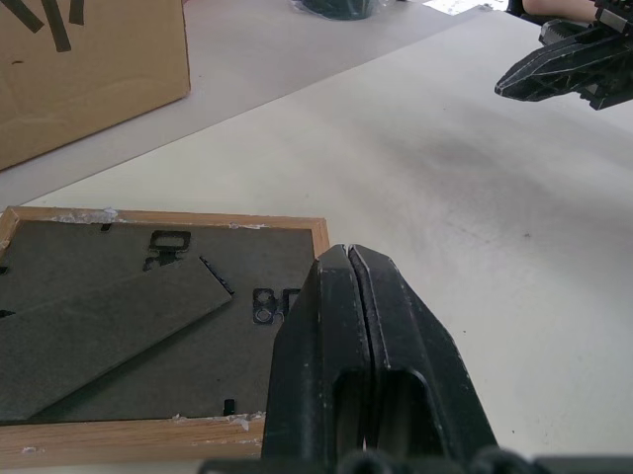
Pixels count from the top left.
For this image, determine the depth of the spot at (467, 274). Answer: The spot at (467, 274) sits about 231 millimeters away.
Compute the depth of the spot at (603, 364) in camera coordinates. Answer: I'd estimate 201 millimeters.
How far is the spot at (197, 291) from where the picture was taken? Answer: Approximately 175 millimeters.
Kindly provide the distance between the spot at (467, 274) and the spot at (472, 312). Answer: Roughly 27 millimeters in a straight line.
Let me know whether the spot at (146, 310) is farther from the camera than 70 millimeters. Reply YES or NO. Answer: YES
